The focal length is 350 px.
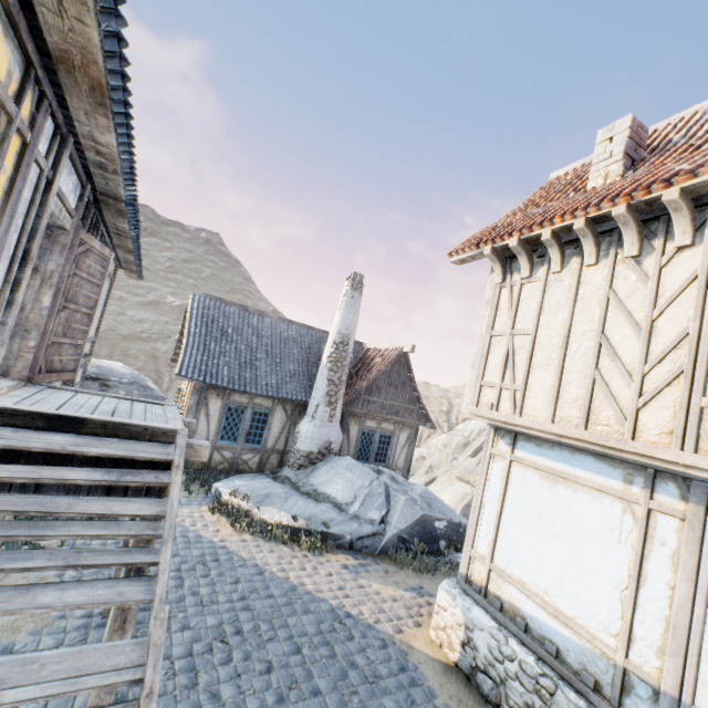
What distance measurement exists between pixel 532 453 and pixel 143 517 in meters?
5.39

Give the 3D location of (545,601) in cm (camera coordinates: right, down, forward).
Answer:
(269, 346, 496)

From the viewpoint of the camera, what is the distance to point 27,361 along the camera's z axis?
183 inches

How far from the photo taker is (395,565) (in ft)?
28.3

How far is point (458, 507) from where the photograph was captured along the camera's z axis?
33875 mm

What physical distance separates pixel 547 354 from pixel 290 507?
305 inches

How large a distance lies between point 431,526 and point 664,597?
634cm

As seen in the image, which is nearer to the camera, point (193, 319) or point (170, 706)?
point (170, 706)

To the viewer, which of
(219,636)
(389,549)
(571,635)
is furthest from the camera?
(389,549)

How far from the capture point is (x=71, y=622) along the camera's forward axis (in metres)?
4.84

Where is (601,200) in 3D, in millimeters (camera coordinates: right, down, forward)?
(3211, -1990, 4598)

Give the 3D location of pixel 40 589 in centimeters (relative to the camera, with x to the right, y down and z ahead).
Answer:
(-225, 169, 254)

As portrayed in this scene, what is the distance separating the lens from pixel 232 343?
12.7 metres

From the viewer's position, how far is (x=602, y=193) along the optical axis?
16.3ft

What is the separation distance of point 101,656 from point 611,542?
539 centimetres

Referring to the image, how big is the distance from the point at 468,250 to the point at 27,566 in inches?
280

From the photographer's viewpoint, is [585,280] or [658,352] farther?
[585,280]

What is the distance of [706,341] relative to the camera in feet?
12.0

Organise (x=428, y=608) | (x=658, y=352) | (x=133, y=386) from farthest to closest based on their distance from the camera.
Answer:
(x=133, y=386) → (x=428, y=608) → (x=658, y=352)

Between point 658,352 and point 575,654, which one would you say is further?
point 575,654

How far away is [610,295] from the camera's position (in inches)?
182

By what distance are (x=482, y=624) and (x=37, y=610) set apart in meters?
5.74

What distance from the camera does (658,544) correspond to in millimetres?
4059
